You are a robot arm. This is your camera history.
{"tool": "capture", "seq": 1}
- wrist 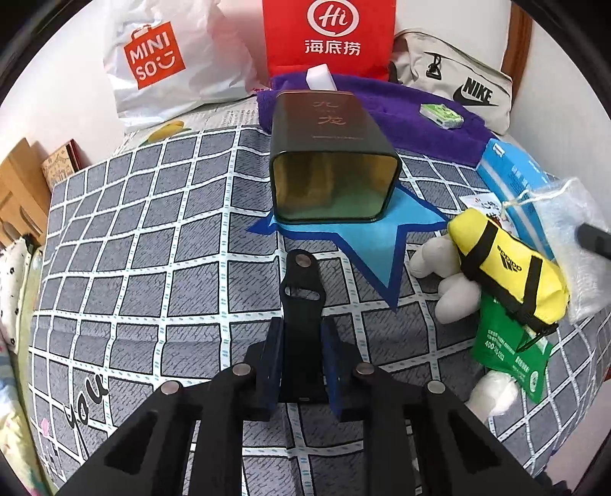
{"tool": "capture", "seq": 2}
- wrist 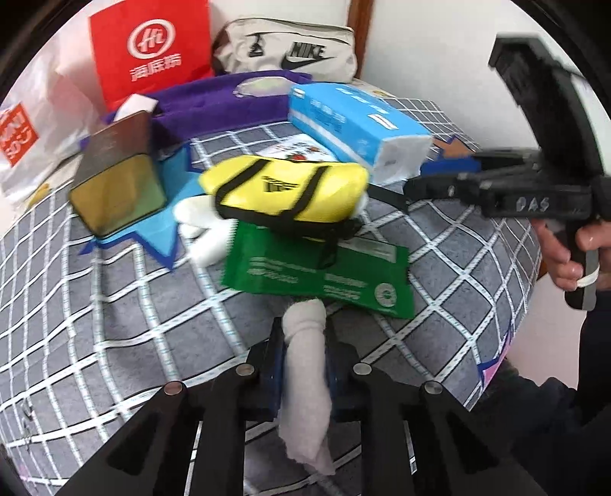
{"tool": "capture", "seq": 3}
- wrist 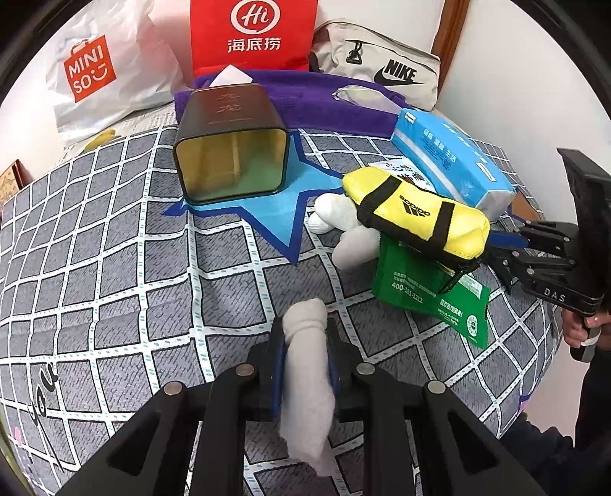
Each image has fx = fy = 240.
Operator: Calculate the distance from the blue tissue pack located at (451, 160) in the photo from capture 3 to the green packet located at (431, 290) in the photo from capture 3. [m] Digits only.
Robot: 0.151
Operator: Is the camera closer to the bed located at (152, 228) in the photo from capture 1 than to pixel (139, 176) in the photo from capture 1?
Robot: yes
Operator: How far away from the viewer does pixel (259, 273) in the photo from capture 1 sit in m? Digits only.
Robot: 0.141
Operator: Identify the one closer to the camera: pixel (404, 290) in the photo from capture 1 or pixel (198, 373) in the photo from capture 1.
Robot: pixel (198, 373) in the photo from capture 1
